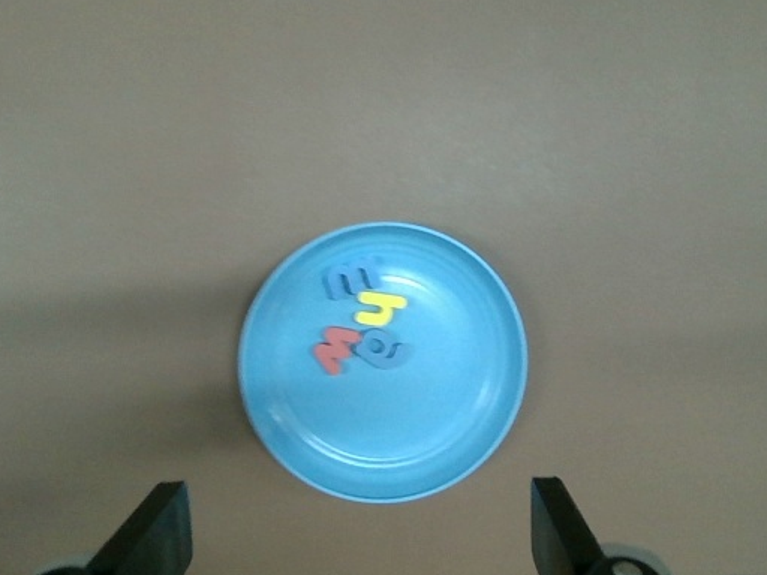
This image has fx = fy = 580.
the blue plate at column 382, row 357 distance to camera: 414 mm
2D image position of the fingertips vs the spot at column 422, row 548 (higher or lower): higher
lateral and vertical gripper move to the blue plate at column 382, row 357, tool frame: right: 1 mm; down: 27 mm
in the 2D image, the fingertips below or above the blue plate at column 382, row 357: below
